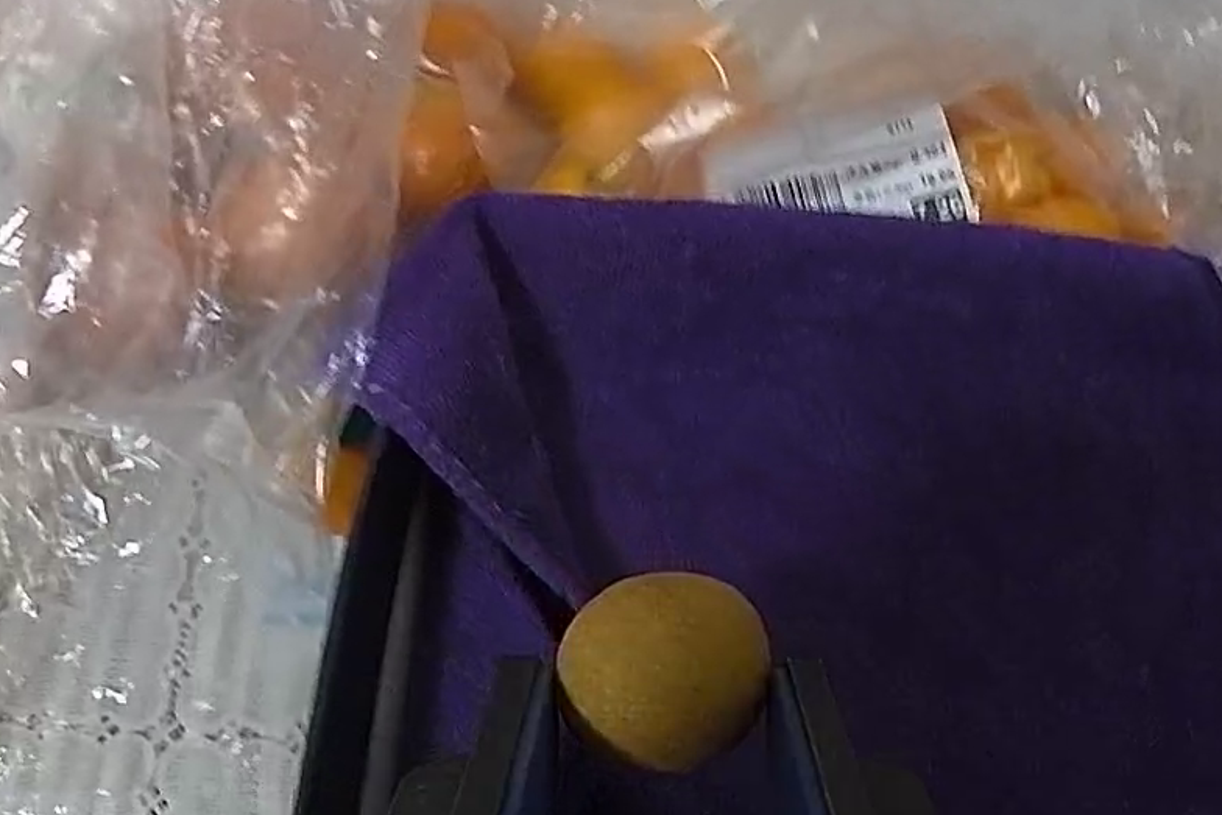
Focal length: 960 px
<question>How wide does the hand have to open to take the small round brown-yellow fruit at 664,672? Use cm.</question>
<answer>2.6 cm, roughly.</answer>
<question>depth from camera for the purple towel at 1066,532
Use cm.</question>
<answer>Its depth is about 17.8 cm.</answer>
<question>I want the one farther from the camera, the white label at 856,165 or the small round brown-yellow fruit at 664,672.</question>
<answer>The white label, I'd say.</answer>
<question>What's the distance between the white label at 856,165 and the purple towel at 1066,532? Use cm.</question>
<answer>About 8.9 cm.</answer>
